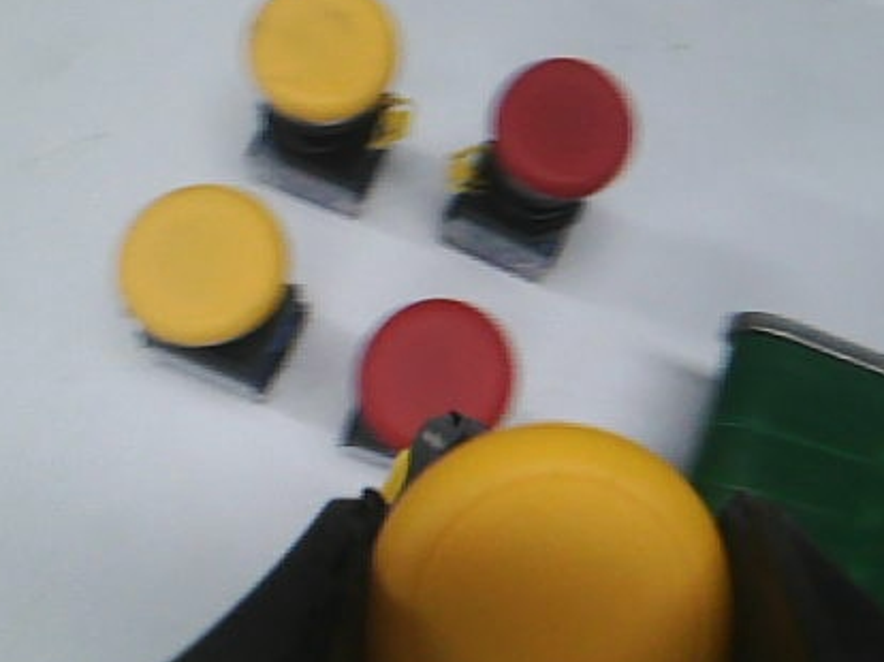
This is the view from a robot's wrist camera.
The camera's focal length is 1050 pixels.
**Question:** The arm must reach the yellow button at x=201, y=253, starting from the red button at x=562, y=118; which direction across the image is that, left or right?
**Answer:** left

**Question:** Should I tell a person facing the camera to turn to their left from the red button at x=562, y=118 to find the yellow button at x=201, y=253?
**Answer:** no

